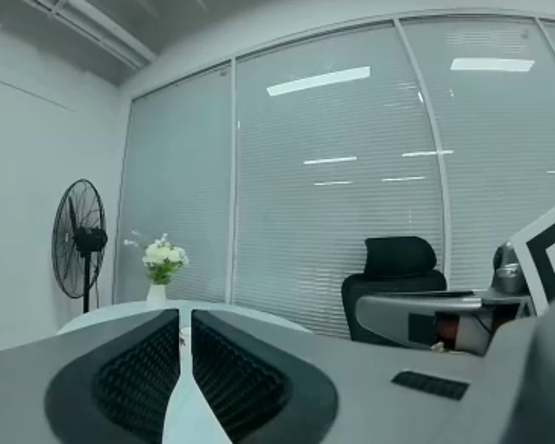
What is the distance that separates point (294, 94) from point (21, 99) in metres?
2.04

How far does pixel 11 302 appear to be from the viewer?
0.88 metres

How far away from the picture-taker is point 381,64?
117.4cm

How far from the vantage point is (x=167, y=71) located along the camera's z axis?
1.58 meters

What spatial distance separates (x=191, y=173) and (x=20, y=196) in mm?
1324

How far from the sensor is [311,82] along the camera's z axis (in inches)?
50.25

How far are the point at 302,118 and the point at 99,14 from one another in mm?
1753

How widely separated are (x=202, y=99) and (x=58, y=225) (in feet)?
4.77

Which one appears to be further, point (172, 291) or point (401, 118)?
point (172, 291)

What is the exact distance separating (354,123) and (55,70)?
237.2cm

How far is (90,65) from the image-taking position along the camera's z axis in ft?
4.59

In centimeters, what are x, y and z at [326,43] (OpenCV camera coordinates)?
(38.7, -109.7, 125.5)

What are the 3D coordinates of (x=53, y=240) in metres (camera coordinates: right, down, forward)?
(-1.560, 0.183, 1.124)

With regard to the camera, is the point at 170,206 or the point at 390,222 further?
the point at 170,206

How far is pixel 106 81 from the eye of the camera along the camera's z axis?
5.264ft

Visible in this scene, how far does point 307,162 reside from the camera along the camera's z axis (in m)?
1.27

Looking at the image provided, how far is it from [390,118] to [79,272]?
222.6 cm

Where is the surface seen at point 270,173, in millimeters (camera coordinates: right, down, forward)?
(-33, -277, 1318)

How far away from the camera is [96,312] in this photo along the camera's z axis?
2.506 feet

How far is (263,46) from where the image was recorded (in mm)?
1329
